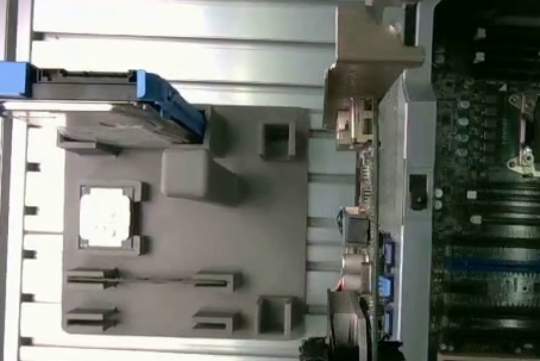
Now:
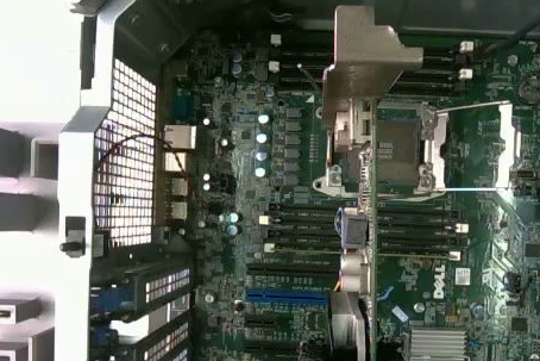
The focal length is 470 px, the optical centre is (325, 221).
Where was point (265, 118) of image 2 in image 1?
[467, 104]
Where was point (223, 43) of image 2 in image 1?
hidden
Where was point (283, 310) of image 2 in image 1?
[478, 278]
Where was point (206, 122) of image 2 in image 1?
hidden
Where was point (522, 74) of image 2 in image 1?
out of view
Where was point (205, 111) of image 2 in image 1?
hidden
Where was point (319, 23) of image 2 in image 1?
[512, 19]
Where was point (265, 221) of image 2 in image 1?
[473, 195]
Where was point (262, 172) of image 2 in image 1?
[464, 152]
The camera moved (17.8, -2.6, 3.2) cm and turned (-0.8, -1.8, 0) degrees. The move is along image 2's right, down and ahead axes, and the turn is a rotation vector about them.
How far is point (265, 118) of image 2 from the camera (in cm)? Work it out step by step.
In image 1: (467, 104)
Lens distortion: small
Without the rotation = (467, 104) rotated by (0.8, 1.8, 0) degrees = (484, 96)
Shift in x = 484 - 265 = 219 px
Pixels from centre = 484 - 325 = 159 px
Depth = (focal length * move right - pixels from centre * move ahead) / shift = (470 * 17.8 - 159 * 3.2) / 219 = (8366 - 508.8) / 219 = 7857.2 / 219 = 35.9 cm
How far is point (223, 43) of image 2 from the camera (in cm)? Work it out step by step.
In image 1: hidden, so can't triangulate
Estimated depth ≈ 36.7 cm
